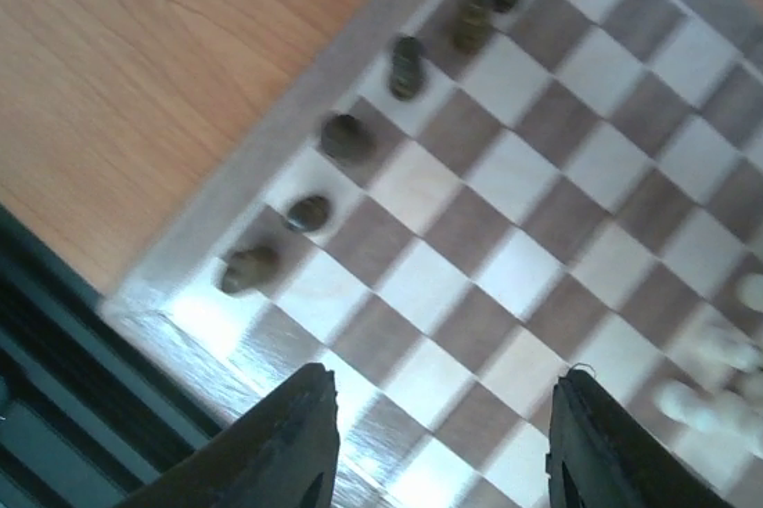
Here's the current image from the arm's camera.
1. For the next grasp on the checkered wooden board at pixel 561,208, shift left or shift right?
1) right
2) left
1) right
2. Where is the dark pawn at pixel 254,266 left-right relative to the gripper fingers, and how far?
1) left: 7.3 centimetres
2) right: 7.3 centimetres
1) left: 7.3 centimetres
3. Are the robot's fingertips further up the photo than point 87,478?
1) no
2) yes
2) yes
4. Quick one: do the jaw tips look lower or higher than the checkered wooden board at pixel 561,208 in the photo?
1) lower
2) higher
1) lower
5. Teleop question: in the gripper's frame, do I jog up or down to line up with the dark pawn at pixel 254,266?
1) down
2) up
1) down
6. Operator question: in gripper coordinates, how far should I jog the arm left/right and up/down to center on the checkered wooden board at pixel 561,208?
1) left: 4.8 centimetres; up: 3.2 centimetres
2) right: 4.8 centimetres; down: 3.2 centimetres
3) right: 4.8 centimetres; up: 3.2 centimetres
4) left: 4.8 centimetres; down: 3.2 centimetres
2) right: 4.8 centimetres; down: 3.2 centimetres
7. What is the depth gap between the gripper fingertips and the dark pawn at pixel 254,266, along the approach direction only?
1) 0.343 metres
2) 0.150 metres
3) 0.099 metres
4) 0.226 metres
3) 0.099 metres
